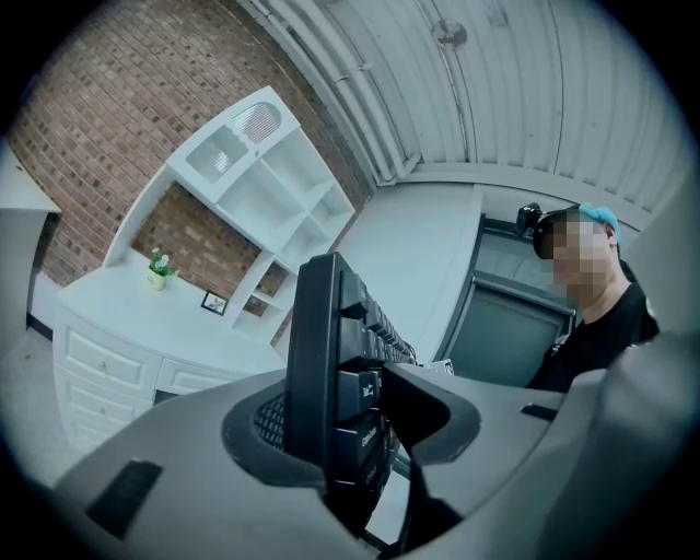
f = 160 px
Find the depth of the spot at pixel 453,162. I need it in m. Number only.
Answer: 1.272
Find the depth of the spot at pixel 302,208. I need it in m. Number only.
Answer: 0.933
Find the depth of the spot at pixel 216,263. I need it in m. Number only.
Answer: 0.885
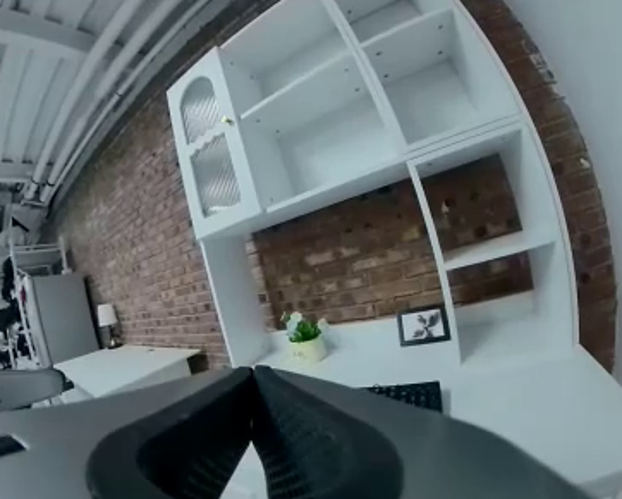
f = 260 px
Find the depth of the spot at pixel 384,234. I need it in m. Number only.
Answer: 0.920
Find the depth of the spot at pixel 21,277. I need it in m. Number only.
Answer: 1.654
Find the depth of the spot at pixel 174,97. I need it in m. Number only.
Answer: 0.841
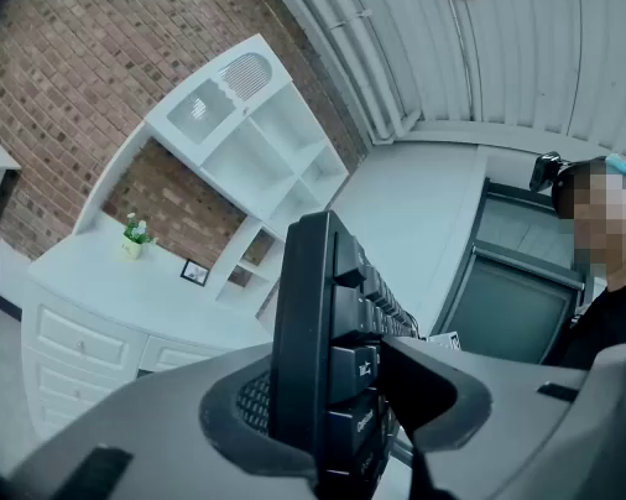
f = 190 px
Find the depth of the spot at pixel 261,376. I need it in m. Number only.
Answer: 0.076
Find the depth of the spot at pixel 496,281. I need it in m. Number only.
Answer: 0.840
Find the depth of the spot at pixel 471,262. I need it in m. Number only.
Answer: 0.965
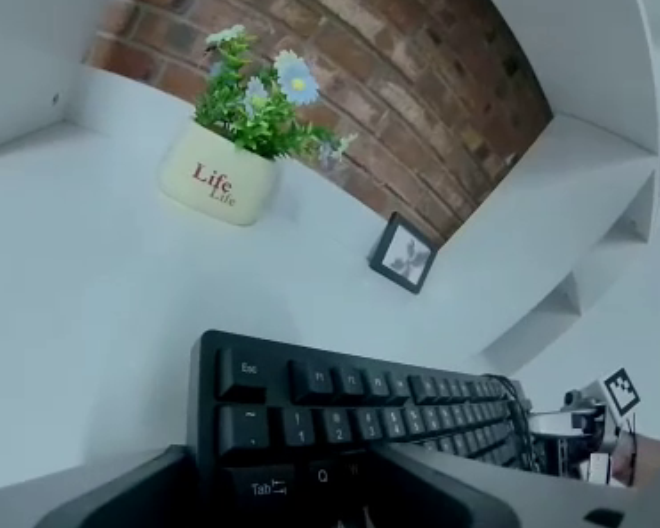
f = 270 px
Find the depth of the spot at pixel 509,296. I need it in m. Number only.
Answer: 0.436
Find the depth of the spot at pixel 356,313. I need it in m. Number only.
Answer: 0.306
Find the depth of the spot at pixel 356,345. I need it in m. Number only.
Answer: 0.251
